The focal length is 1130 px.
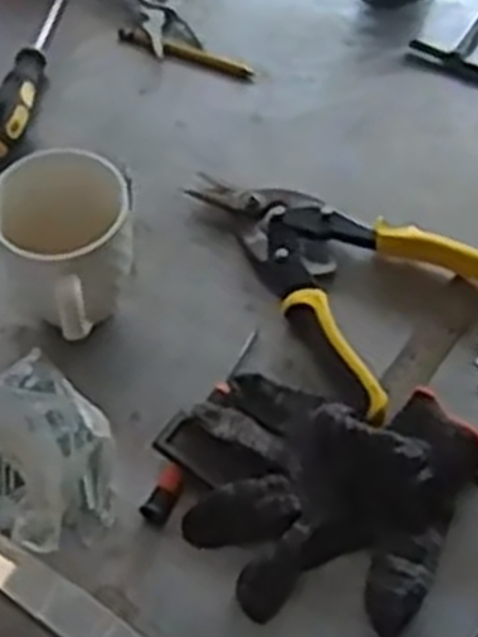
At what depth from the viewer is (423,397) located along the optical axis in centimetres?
69.9

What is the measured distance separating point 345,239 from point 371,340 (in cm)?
8.2

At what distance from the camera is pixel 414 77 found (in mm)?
890

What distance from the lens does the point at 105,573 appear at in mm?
678

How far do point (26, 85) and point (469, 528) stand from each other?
0.46 meters

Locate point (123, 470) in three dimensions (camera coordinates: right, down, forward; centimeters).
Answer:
(-6.9, 9.1, 71.0)

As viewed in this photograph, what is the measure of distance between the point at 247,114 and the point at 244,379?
229mm

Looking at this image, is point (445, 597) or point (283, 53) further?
point (283, 53)

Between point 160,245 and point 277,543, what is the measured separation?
0.23 m

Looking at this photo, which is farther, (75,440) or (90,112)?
(90,112)

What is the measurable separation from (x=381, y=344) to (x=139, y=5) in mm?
372

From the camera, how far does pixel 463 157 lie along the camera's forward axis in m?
0.84

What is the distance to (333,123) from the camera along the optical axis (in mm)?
855

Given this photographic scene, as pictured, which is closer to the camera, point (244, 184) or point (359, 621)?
point (359, 621)

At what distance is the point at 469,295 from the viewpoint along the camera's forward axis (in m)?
0.78

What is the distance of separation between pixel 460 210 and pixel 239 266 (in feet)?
0.55

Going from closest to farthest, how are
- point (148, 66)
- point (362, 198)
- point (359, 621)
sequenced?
point (359, 621)
point (362, 198)
point (148, 66)

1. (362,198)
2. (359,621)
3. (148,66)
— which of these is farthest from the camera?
(148,66)

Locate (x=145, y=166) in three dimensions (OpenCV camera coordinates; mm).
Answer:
(-68, -112, 831)

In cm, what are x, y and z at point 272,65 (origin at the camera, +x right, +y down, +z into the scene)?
(2.7, -20.4, 89.7)

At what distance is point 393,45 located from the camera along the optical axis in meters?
0.91

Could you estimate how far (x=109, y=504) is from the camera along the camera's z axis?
692 millimetres

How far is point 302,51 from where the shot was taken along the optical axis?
35.75 inches
